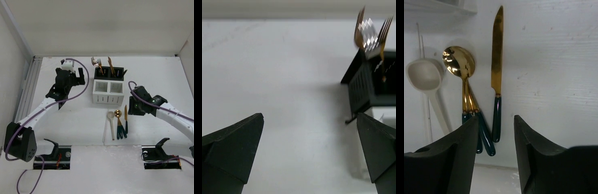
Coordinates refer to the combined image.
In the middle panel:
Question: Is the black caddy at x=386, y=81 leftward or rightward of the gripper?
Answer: Right.

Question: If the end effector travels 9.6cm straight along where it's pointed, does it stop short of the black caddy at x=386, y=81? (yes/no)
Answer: Yes.

